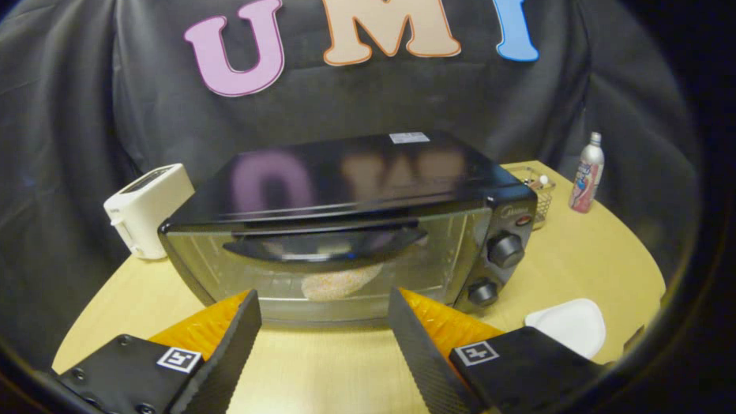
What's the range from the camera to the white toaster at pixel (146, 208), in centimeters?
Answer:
About 35.1 cm from the camera.
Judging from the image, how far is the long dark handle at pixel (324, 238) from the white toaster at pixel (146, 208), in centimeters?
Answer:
Around 41.5 cm, point to point.
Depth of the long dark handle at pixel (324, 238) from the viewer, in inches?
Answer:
About 7.0 in.
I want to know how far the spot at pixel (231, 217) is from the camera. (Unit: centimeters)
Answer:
Around 17.9 cm.
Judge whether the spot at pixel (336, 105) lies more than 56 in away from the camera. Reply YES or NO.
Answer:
NO.
